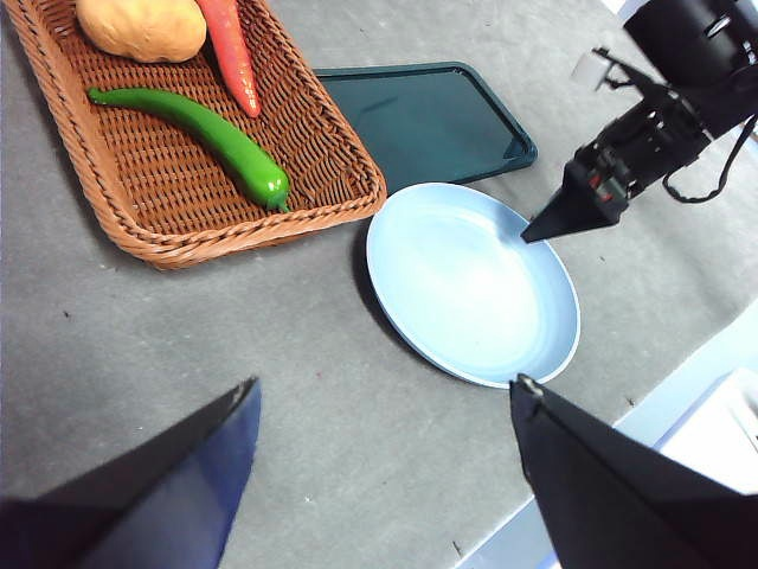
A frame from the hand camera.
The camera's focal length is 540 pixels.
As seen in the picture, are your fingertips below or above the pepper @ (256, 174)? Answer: The fingertips appear below the pepper @ (256, 174) in the picture.
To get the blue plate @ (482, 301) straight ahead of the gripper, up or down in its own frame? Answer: For pointing at the blue plate @ (482, 301), the required vertical shift in the gripper's own frame is down.
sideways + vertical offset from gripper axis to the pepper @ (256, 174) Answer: To face the pepper @ (256, 174) head-on, the hand should translate 3.7 in left and 0.4 in up.
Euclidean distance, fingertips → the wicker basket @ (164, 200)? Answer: Measured at the fingertips, my distance to the wicker basket @ (164, 200) is 12.0 in.
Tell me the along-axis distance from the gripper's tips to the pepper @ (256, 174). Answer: The along-axis distance from the fingertips to the pepper @ (256, 174) works out to 10.8 in.
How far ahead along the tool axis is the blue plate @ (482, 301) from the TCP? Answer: In the gripper's forward direction, the gap from the tips to the blue plate @ (482, 301) measures 12.3 in.
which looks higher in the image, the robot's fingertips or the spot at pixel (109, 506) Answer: In the image, the robot's fingertips appear higher than the spot at pixel (109, 506).
